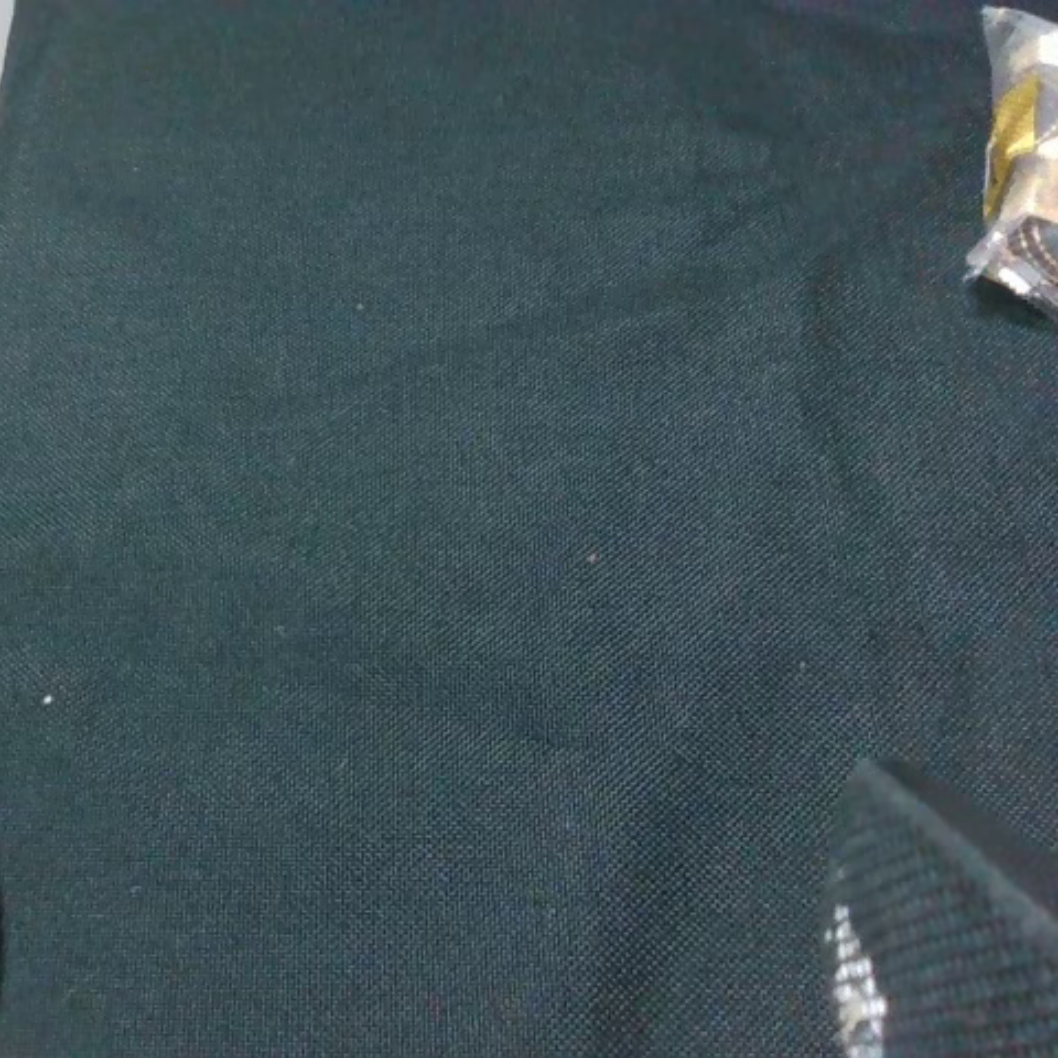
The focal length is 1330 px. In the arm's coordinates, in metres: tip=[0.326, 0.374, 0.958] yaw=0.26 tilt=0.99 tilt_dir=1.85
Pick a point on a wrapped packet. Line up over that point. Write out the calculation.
Wrapped packet: at (1017, 188)
Where the gripper would land: below the picture
Gap right in the picture ≈ 0.210 m
Gap up in the picture ≈ 0.298 m
Picture right, in the arm's axes = (cos(yaw), sin(yaw)) = (cos(0.26), sin(0.26)) = (0.966, 0.257)
Picture up, in the arm's axes = (-sin(yaw), cos(yaw)) = (-0.257, 0.966)
Move = gap right × picture right + gap up × picture up = 0.210 × (0.966, 0.257) + 0.298 × (-0.257, 0.966) = (0.126, 0.342) m
New position = tip + move = (0.326, 0.374) + (0.126, 0.342) = (0.452, 0.716) m
Distance to move = √(0.126² + 0.342²) = 0.364 m
Lined up before the move (within 0.02 m)? 0.364 ≥ 0.02, so no
